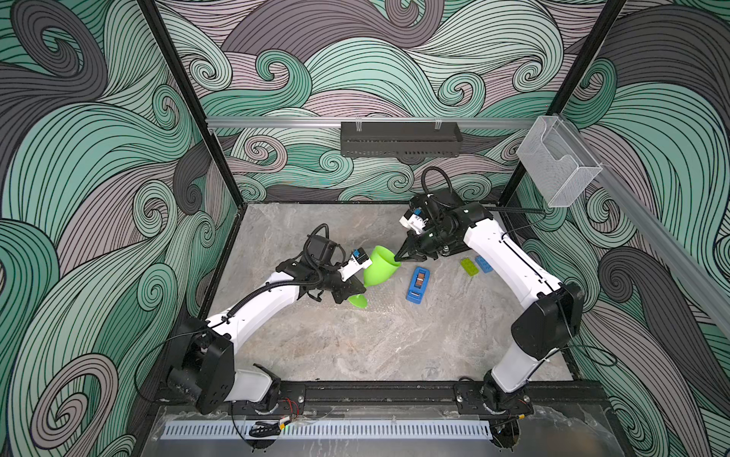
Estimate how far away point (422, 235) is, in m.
0.706
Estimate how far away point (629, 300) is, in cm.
69.9
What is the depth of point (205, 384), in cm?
40.9
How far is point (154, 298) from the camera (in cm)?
76.3
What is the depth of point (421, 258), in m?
0.715
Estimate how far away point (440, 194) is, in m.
0.659
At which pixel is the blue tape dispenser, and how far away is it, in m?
(418, 283), 0.936 m
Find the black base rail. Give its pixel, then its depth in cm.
(281, 394), 75.0 cm
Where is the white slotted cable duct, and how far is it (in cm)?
(389, 429), 71.1 cm
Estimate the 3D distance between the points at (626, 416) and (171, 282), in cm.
129.0
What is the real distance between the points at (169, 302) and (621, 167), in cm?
130.6
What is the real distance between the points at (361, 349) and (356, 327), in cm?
6.7
